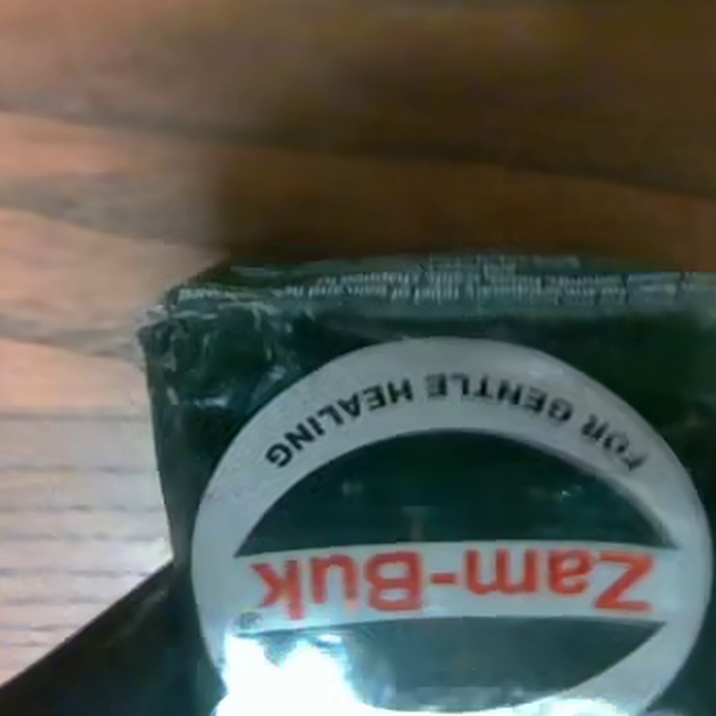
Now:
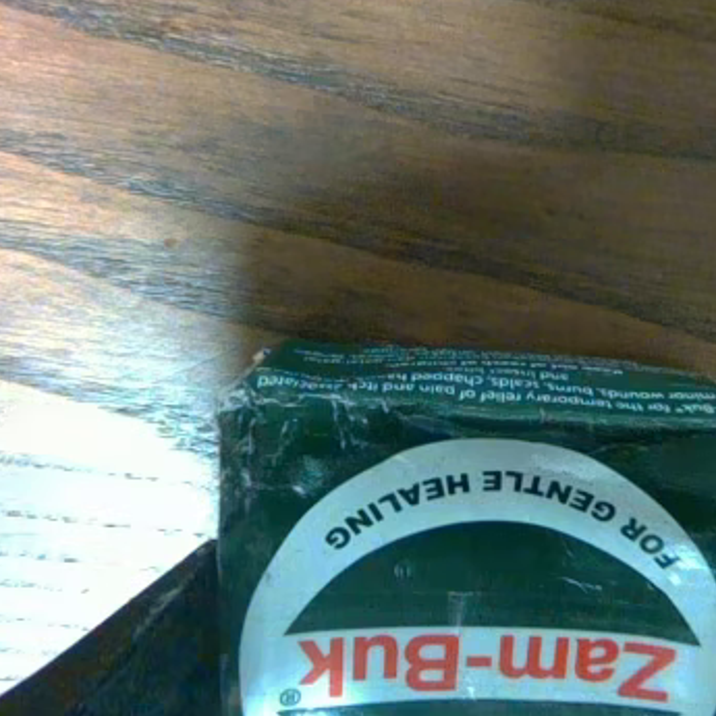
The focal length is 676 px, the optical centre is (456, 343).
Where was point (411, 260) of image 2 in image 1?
[367, 154]
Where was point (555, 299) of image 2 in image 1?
[527, 176]
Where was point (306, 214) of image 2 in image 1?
[249, 120]
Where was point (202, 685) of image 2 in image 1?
on the gripper
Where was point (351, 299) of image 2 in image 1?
[311, 206]
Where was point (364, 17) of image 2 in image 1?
out of view
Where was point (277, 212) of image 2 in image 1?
[221, 124]
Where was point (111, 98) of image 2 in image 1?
[29, 25]
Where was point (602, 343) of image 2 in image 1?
[587, 218]
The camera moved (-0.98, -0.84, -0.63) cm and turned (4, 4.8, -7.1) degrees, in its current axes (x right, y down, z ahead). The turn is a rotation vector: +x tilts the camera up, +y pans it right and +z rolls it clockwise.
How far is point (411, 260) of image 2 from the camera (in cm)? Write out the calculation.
Same point in image 1: (367, 154)
Lens distortion: small
Without the rotation = (367, 154) rotated by (-4, -4.8, 7.1) degrees = (332, 189)
Shift in x = 332 - 411 = -79 px
Pixels from centre = 332 - 456 = -124 px
Depth = (focal length * move right - pixels from centre * move ahead) / shift = (676 * (-0.98) - (-124) * (-0.63)) / (-79) = (-662.48 - 78.12) / (-79) = -740.6 / (-79) = 9.4 cm
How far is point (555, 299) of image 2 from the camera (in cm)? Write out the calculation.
Same point in image 1: (527, 176)
Lens distortion: small
Without the rotation = (527, 176) rotated by (-4, -4.8, 7.1) degrees = (486, 232)
Shift in x = 486 - 555 = -69 px
Pixels from centre = 486 - 456 = 30 px
Depth = (focal length * move right - pixels from centre * move ahead) / shift = (676 * (-0.98) - 30 * (-0.63)) / (-69) = (-662.48 - (-18.9)) / (-69) = -643.58 / (-69) = 9.3 cm
